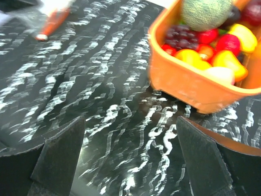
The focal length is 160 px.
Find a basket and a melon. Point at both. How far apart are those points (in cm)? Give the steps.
Basket: at (183, 85), depth ~ 38.3 cm
Melon: at (206, 12), depth ~ 38.2 cm
Difference in the image plane ~ 18.7 cm
Depth difference = 38.3 - 38.2 = 0.1 cm
Total distance = sqrt(difference in the image plane**2 + depth difference**2) = sqrt(18.7**2 + 0.1**2) = 18.7 cm
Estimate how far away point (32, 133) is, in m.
0.411
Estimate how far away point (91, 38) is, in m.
0.571
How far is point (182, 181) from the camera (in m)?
0.378
